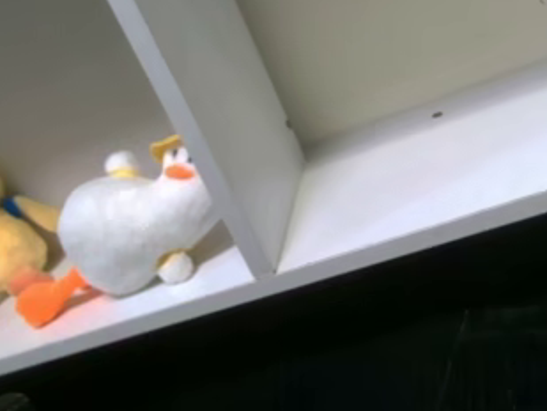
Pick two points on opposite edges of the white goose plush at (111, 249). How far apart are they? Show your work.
Real span ≈ 7.7 cm
Edges: (90, 181), (126, 294)
Span in pixels = √((126 - 90)² + (294 - 181)²) = 119 px
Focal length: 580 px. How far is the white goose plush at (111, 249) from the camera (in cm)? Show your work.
Depth = focal length · real span / span in pixels = 580 · 7.7 / 119 = 37.5 cm
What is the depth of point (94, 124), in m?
0.465
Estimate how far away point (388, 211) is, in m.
0.340
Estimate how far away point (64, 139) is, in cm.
47.2
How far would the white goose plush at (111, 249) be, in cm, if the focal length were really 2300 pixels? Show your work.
Depth = focal length · real span / span in pixels = 2300 · 7.7 / 119 = 148.8 cm
